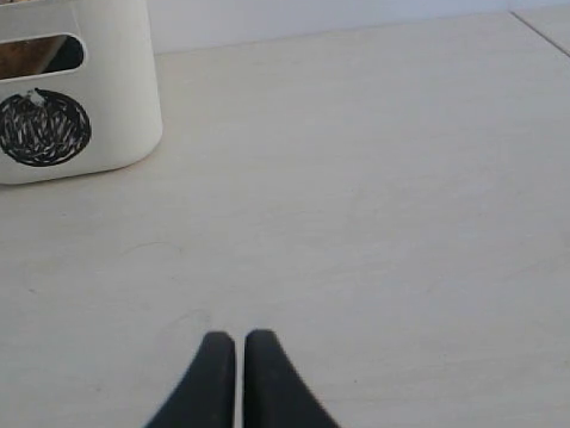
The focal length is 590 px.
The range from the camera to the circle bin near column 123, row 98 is 43.1 cm.
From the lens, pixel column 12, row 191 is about 45.4 cm away.
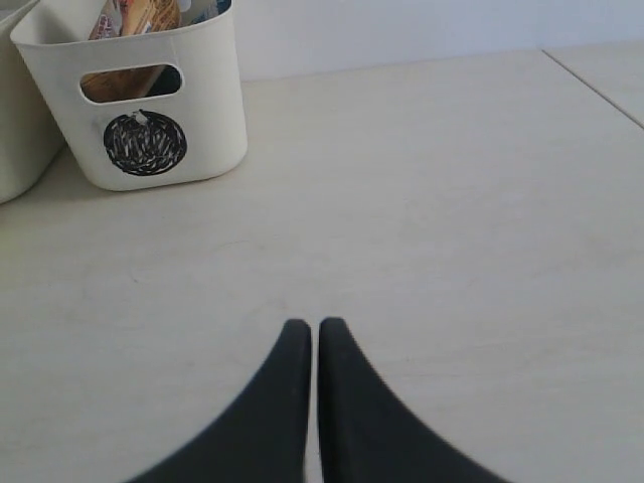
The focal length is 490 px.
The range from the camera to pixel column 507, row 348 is 30.5 cm.
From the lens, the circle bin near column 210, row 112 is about 43.0 cm away.
